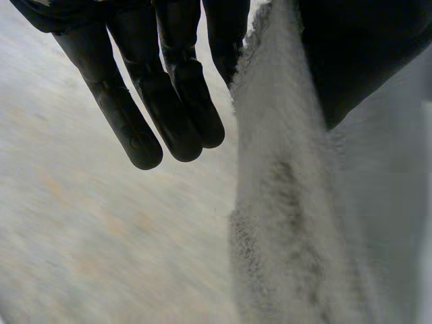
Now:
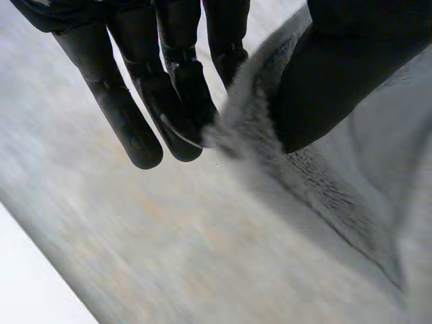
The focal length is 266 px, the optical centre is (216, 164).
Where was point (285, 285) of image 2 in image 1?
[159, 265]
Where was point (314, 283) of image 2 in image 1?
[182, 266]
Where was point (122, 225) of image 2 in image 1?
[17, 197]
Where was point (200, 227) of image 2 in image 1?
[93, 209]
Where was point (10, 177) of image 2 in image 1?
out of view
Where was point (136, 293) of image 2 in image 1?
[20, 262]
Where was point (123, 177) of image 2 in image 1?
[26, 151]
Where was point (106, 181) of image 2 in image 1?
[6, 152]
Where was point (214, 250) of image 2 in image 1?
[103, 230]
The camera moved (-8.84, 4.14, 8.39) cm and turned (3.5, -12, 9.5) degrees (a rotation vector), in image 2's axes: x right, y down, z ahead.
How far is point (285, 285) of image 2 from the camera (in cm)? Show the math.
Same point in image 1: (159, 265)
Lens distortion: small
Corrected for the turn = (159, 265) rotated by (-3.5, 12, -9.5) degrees = (233, 286)
Disparity in x = 233 - 285 = -52 px
Pixels from centre = 233 - 216 = 17 px
Depth = (focal length × move right - pixels from centre × move ahead) / disparity = (266 × (-8.84) - 17 × 8.39) / (-52) = (-2351.44 - 142.63) / (-52) = -2494.07 / (-52) = 48.0 cm
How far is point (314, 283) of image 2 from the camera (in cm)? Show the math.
Same point in image 1: (182, 266)
Lens distortion: small
Corrected for the turn = (182, 266) rotated by (-3.5, 12, -9.5) degrees = (257, 285)
Disparity in x = 257 - 314 = -57 px
Pixels from centre = 257 - 216 = 41 px
Depth = (focal length × move right - pixels from centre × move ahead) / disparity = (266 × (-8.84) - 41 × 8.39) / (-57) = (-2351.44 - 343.99) / (-57) = -2695.43 / (-57) = 47.3 cm
